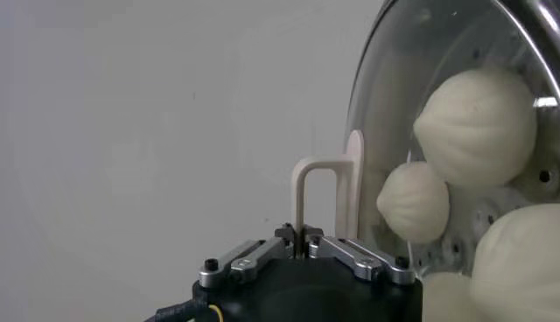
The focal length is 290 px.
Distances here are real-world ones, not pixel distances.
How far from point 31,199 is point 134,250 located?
0.670 ft

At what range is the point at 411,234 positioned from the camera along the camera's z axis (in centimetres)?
25.6

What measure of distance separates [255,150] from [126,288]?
0.360 m

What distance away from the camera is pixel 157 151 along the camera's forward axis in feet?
1.711

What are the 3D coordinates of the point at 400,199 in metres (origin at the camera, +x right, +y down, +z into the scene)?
(0.107, 0.032, 0.260)

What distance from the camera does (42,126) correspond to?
1.662ft

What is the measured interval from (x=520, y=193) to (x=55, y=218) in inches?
26.41

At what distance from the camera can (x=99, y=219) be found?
0.527 metres

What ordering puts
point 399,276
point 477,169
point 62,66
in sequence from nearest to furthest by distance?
point 399,276, point 477,169, point 62,66

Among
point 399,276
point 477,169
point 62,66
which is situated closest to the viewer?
point 399,276

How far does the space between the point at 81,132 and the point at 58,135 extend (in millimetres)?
42

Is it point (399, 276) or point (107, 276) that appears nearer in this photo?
point (399, 276)

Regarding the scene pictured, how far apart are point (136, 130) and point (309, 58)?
338 mm

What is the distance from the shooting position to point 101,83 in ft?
1.659

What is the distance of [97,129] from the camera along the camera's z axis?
0.513 meters

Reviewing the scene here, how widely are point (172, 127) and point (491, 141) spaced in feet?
1.577

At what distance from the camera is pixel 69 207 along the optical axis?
522 mm

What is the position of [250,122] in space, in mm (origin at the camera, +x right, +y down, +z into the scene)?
(-58, -74, 523)

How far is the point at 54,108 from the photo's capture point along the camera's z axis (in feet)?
1.657

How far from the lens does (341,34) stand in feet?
1.681

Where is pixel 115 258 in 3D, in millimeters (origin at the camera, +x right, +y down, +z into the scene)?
(-315, 178, 536)

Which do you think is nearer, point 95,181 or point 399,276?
point 399,276

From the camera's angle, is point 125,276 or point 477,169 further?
point 125,276
